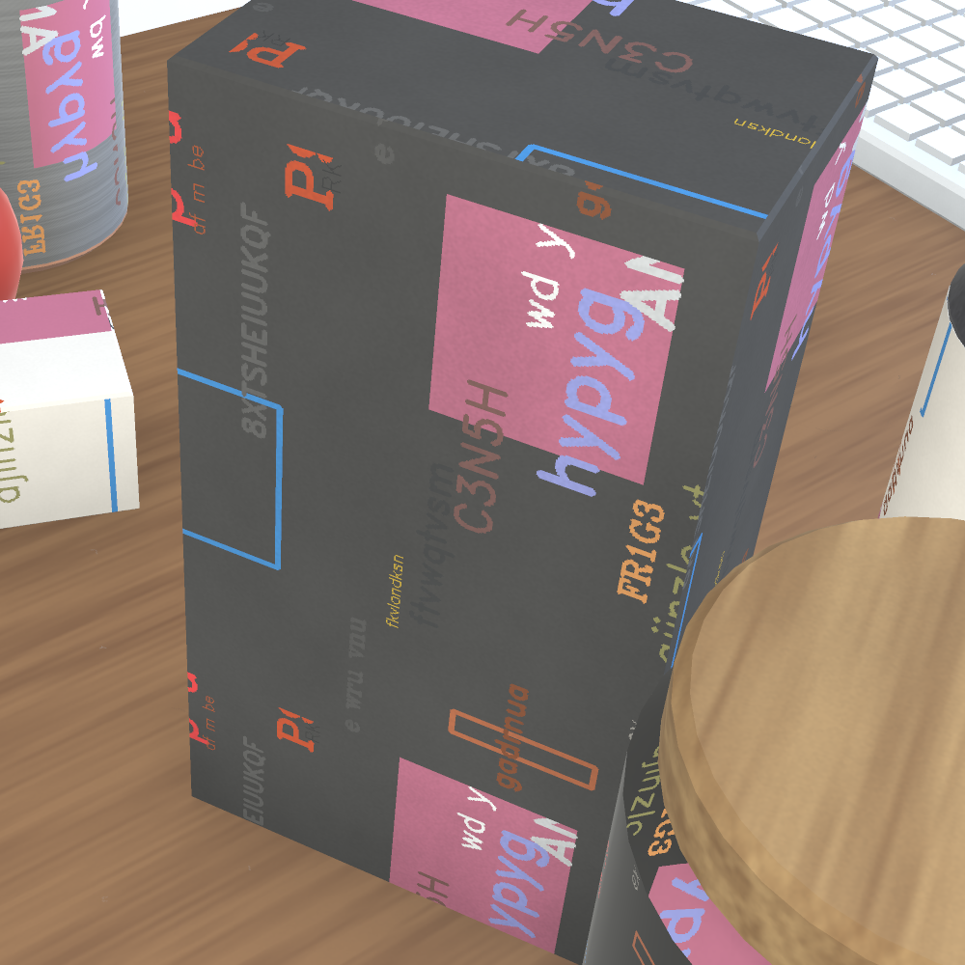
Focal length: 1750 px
What's the distance from my viewpoint to the box at (479, 405)? Tell me briefly.
About 279 mm.
In this picture, how far from the camera is the point at (481, 626)? Tell me briefly.
Approximately 309 mm.
Given 400 mm, is the point at (333, 144) nearer the camera than that? True or false?
true
I need to know if the point at (707, 943) is closer than 100 mm to the camera. True or false?
false
Of the point at (484, 838) and the point at (234, 21), which is a longer way from the camera? Tell me briefly.
Looks like the point at (484, 838).
Estimate depth: the point at (67, 665). Tell me briefly.
Depth: 405 mm.
